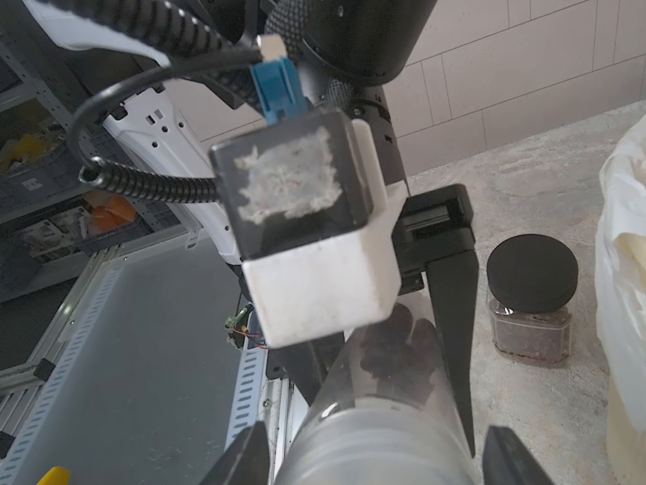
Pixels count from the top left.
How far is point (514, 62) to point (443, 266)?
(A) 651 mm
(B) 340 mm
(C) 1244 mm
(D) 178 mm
(A)
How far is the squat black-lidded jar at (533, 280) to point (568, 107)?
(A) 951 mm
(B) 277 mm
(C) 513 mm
(C)
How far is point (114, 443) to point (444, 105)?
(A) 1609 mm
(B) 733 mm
(B)
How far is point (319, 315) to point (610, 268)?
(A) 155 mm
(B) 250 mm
(A)
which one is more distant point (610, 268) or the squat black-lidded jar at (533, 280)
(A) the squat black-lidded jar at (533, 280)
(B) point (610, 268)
(A)
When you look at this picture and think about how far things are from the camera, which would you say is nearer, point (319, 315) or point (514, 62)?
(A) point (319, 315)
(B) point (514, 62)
(A)
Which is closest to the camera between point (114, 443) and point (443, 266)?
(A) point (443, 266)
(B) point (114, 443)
(A)
